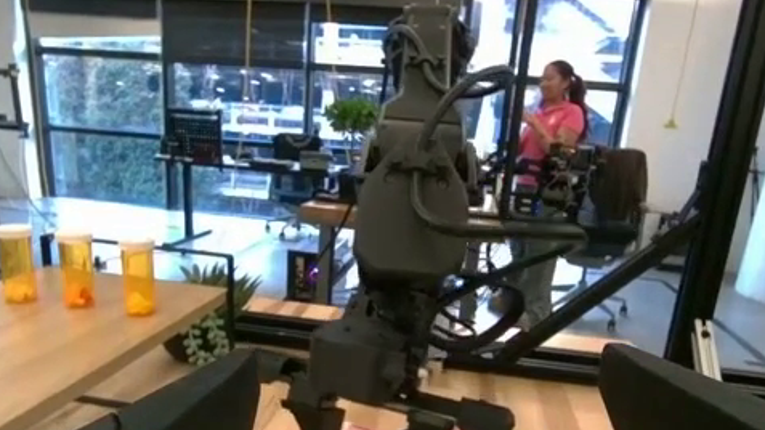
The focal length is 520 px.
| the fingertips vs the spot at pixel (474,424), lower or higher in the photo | higher |
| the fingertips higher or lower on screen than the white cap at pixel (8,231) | lower |
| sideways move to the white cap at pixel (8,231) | 307 millimeters to the left |
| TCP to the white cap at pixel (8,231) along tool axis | 298 millimeters |
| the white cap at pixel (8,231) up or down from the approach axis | down |
